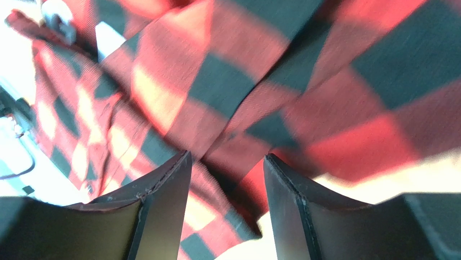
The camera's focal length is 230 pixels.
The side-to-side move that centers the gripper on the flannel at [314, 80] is 4.3 cm to the right.
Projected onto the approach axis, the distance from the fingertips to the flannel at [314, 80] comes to 0.8 cm.
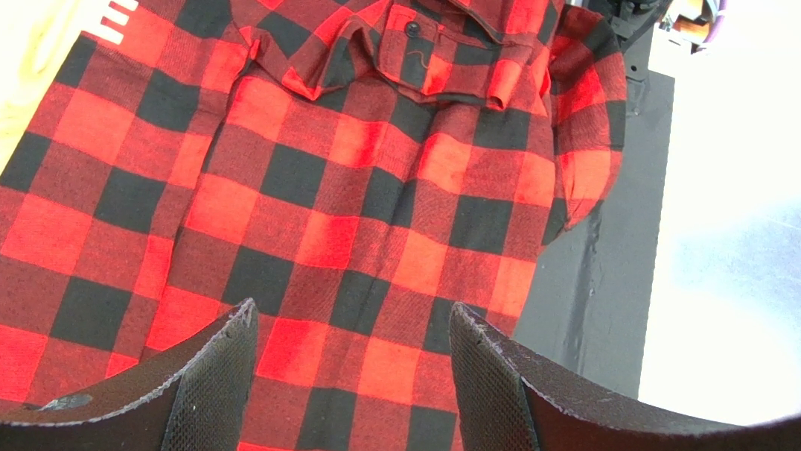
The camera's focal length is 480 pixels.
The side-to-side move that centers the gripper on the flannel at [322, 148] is 2.5 cm to the left.
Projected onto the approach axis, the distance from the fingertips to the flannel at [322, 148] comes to 21.5 cm.
